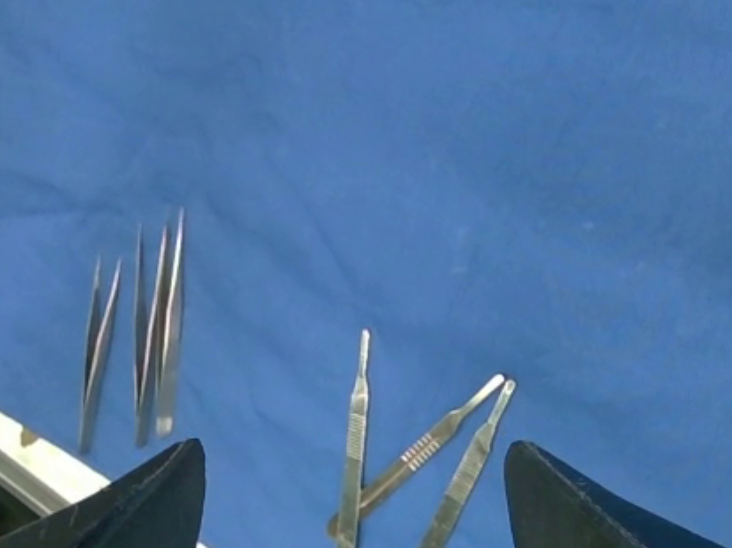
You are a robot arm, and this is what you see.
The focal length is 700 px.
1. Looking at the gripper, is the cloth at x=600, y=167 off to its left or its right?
It's right for the cloth at x=600, y=167.
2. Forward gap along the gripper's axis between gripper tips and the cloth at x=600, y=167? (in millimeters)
137 millimeters more.
